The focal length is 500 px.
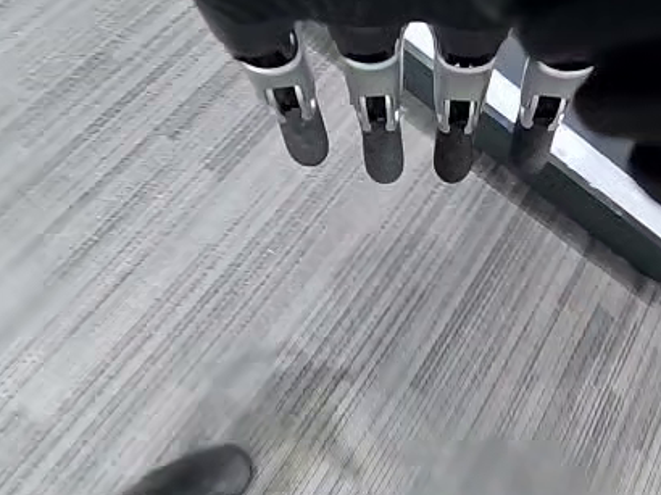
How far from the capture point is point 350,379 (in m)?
0.555

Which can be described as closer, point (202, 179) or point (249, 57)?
point (249, 57)

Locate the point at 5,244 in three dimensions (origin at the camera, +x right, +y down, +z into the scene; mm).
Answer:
(-318, -4, 568)

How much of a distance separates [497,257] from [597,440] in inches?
9.60

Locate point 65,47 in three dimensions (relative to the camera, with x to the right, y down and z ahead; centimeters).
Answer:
(-29.6, -22.9, 63.2)

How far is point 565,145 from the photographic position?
0.545m

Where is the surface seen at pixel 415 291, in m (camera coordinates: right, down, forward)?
(0.099, 0.051, 0.582)

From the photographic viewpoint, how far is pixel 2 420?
1.736 ft

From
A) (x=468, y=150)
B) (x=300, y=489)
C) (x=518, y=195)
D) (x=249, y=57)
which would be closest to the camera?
(x=249, y=57)

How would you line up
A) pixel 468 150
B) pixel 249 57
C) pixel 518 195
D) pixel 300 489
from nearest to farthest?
pixel 249 57, pixel 468 150, pixel 300 489, pixel 518 195

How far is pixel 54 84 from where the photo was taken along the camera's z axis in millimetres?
618

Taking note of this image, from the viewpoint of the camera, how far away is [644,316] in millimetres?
594

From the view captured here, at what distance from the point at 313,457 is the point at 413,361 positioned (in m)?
0.142

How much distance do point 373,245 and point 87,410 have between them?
325 mm

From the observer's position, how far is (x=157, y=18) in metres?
0.652

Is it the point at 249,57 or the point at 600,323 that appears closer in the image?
the point at 249,57

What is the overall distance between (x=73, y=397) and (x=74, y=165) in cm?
24.0

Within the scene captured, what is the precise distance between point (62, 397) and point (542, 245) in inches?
21.37

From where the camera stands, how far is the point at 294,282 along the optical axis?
57.6 cm

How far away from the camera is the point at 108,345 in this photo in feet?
1.805

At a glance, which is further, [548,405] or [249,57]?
[548,405]

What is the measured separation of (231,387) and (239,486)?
9.4 cm

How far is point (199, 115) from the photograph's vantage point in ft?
2.030
